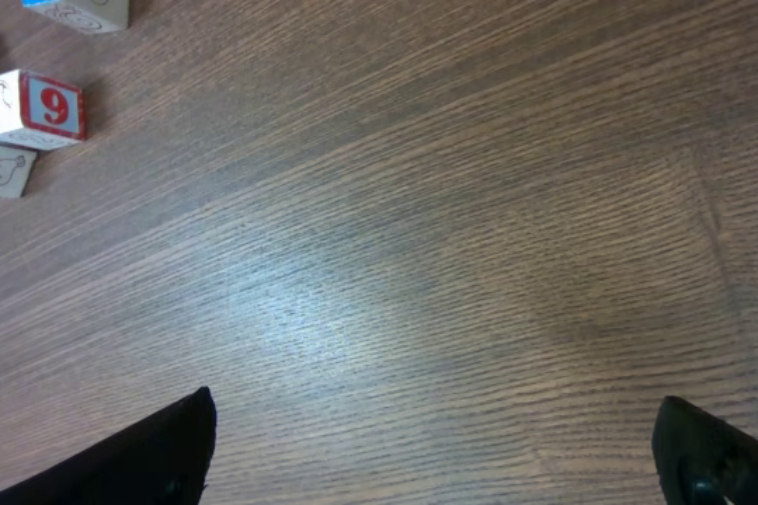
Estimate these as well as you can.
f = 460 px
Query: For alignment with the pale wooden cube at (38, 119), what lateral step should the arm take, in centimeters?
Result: Roughly 19.8 centimeters left for the pale wooden cube at (38, 119).
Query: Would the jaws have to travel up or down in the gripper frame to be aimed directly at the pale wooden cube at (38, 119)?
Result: For pointing at the pale wooden cube at (38, 119), the required vertical shift in the end effector's frame is up.
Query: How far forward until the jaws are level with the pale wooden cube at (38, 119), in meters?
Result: 0.158 meters more.
